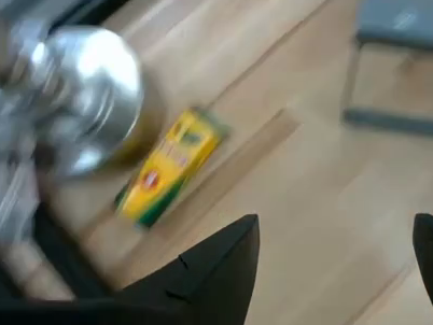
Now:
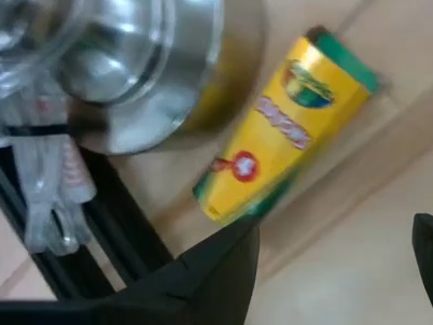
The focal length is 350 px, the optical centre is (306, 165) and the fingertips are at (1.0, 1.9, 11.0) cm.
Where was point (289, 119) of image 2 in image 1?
[177, 152]
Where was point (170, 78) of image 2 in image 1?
[104, 134]
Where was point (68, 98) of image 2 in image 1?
[35, 143]
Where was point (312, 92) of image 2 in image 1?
[191, 136]
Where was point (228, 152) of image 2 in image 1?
[139, 174]
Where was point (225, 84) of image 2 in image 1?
[139, 138]
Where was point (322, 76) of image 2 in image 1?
[196, 129]
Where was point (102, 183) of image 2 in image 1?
[42, 204]
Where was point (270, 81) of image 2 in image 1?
[168, 132]
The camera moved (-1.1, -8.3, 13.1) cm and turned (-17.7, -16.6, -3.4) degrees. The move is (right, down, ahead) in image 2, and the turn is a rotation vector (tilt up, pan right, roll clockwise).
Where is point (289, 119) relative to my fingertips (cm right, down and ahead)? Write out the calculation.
In image 1: (177, 152)
Lens distortion: small
With the camera's turn undone = (177, 152) rotated by (17.7, 16.6, 3.4) degrees = (284, 38)
Shift in y = 38 - 119 = -81 px
Pixels from centre = 38 - 165 = -127 px
Depth = (focal length × move down - pixels from centre × move ahead) / shift = (350 × (-8.3) - (-127) × 13.1) / (-81) = (-2905 - (-1663.7)) / (-81) = -1241.3 / (-81) = 15.3 cm
Right of the camera = (x - centre x) × depth / focal length = (289 - 306) × 15.3 / 350 = -0.7 cm
Down from the camera = (y - centre y) × depth / focal length = (119 - 165) × 15.3 / 350 = -2.0 cm
Offset = (right, down, depth) - fingertips = (-0.7, -2.0, 15.3) - (1.0, 1.9, 11.0) = (-1.7, -3.9, 4.3) cm
Would the fingertips close on that exact spot? no
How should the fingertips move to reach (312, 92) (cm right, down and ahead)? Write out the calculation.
In image 1: (191, 136)
Lens distortion: small
With the camera's turn undone = (191, 136) rotated by (17.7, 16.6, 3.4) degrees = (298, 20)
Shift in y = 20 - 92 = -72 px
Pixels from centre = 20 - 165 = -145 px
Depth = (focal length × move down - pixels from centre × move ahead) / shift = (350 × (-8.3) - (-145) × 13.1) / (-72) = (-2905 - (-1899.5)) / (-72) = -1005.5 / (-72) = 14.0 cm
Right of the camera = (x - centre x) × depth / focal length = (312 - 306) × 14.0 / 350 = 0.2 cm
Down from the camera = (y - centre y) × depth / focal length = (92 - 165) × 14.0 / 350 = -2.9 cm
Offset = (right, down, depth) - fingertips = (0.2, -2.9, 14.0) - (1.0, 1.9, 11.0) = (-0.8, -4.8, 3.0) cm
Would the fingertips close on that exact spot? no
